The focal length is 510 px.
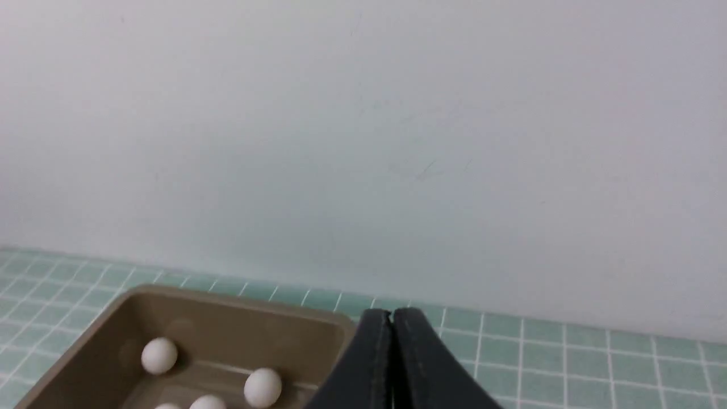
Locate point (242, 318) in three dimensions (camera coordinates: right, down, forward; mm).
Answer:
(-150, 119, 586)

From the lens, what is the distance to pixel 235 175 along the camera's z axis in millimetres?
628

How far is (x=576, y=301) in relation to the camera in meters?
0.62

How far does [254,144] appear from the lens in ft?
1.94

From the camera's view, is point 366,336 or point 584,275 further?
point 584,275

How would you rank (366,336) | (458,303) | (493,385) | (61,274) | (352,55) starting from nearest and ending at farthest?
(366,336), (352,55), (493,385), (458,303), (61,274)

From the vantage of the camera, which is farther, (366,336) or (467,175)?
(467,175)

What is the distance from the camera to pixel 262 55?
1.686 feet

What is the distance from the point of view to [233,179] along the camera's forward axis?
634 mm

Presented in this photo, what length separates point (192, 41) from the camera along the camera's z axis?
0.53 meters

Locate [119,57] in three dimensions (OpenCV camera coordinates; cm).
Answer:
(-27.6, -17.0, 56.2)

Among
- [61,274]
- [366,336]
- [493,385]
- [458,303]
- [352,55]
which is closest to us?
[366,336]

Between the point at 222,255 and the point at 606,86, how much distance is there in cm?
53.2

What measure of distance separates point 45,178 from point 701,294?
2.781 ft

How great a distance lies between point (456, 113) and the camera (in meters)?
0.50

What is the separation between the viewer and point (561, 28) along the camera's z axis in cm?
42.6

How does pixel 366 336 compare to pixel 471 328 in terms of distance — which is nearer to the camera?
pixel 366 336

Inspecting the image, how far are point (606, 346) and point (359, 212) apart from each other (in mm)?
323

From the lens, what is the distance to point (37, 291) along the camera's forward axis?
80.9 centimetres

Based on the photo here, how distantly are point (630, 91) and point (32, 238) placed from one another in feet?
2.84

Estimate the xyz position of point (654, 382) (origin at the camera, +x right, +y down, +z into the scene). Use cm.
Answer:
(29.9, 18.0, 55.2)

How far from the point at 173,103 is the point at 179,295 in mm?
221

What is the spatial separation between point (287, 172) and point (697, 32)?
41.8 centimetres
